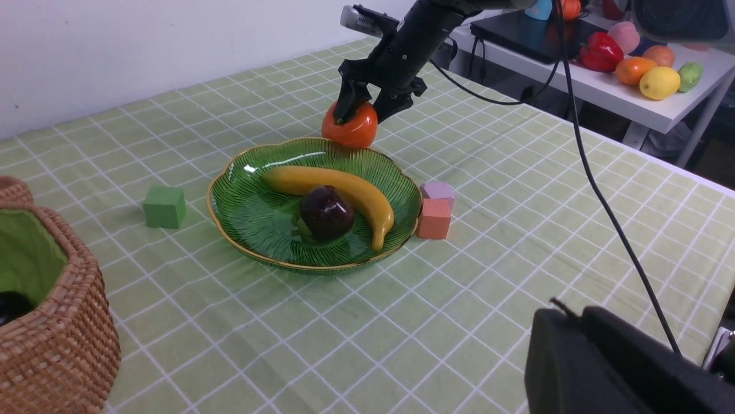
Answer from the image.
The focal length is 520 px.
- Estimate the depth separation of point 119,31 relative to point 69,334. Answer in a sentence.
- The depth gap between point 69,334 and the farther point 119,31 is 336 mm.
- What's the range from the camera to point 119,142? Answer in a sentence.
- The z-distance from the camera to point 119,142 is 664 mm.
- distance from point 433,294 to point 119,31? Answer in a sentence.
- Between point 433,294 and point 119,31, the distance is 531 mm.
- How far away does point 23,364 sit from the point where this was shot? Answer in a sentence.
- Relative to the camera, point 23,364 sits at a depth of 338 mm.
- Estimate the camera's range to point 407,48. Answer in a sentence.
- Point 407,48 has a depth from the camera of 605 mm.
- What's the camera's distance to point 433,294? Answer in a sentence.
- In camera coordinates, point 433,294 has a depth of 522 mm.
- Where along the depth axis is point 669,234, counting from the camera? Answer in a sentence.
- In this image, the depth of point 669,234 is roughly 644 mm.
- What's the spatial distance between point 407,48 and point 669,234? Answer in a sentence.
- The distance separating point 407,48 and point 669,234 is roughly 393 mm.
